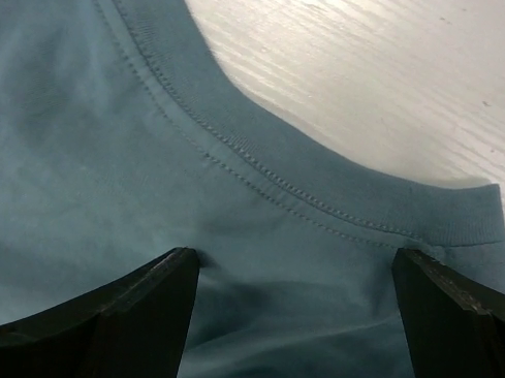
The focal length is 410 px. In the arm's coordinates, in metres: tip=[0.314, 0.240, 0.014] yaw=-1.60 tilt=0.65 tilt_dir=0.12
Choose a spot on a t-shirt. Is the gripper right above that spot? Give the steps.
T-shirt: pixel (117, 150)
Spot straight below the gripper: (293, 257)
Offset right in the image ≈ -0.063 m
Offset up in the image ≈ 0.040 m
Image right, in the arm's axes = (cos(yaw), sin(yaw)) = (cos(-1.60), sin(-1.60)) = (-0.029, -1.000)
Image up, in the arm's axes = (-sin(yaw), cos(yaw)) = (1.000, -0.029)
Move = offset right · image right + offset up · image up = -0.063 · (-0.029, -1.000) + 0.040 · (1.000, -0.029) = (0.042, 0.062) m
Goal = tip + move = (0.314, 0.240) + (0.042, 0.062) = (0.356, 0.302) m
Length of the move = √(0.042² + 0.062²) = 0.075 m
Lined up (within 0.02 m)? 0.075 ≥ 0.02, so no
